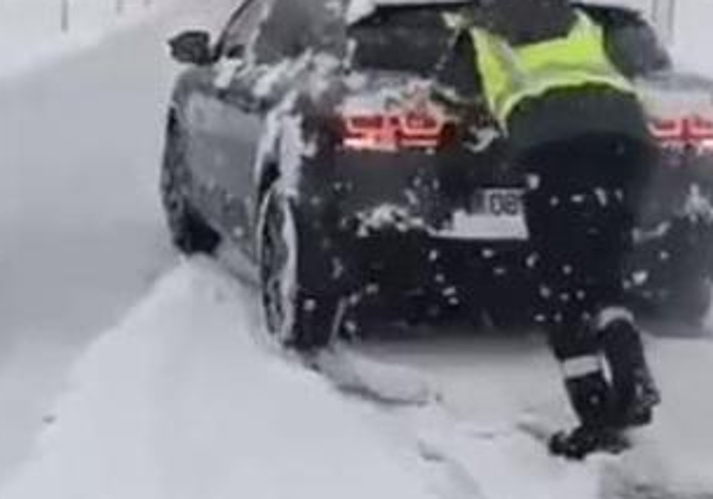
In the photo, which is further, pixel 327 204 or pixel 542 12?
pixel 327 204

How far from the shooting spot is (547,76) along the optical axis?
782cm

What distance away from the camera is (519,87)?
25.7 ft

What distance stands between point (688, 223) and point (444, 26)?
137 centimetres

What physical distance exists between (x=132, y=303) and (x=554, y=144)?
13.8ft

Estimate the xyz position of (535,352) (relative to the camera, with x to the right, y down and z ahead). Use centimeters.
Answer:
(81, 47, 1012)

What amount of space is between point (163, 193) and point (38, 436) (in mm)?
5597

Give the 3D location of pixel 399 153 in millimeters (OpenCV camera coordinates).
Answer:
(180, -399, 9312)

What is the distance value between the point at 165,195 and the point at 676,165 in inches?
188

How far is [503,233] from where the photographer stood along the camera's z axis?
368 inches

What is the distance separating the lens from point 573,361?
8.08 metres

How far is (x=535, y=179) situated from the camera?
7849 millimetres

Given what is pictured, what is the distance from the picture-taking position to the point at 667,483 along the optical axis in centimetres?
756

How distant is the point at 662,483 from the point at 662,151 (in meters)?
2.46

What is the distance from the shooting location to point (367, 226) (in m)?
9.33

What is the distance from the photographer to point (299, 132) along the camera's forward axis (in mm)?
9605

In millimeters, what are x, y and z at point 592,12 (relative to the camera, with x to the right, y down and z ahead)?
(1071, -1077, 10157)

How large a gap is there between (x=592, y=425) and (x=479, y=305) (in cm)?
153

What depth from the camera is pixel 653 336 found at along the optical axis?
1039 centimetres

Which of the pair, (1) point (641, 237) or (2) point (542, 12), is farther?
(1) point (641, 237)
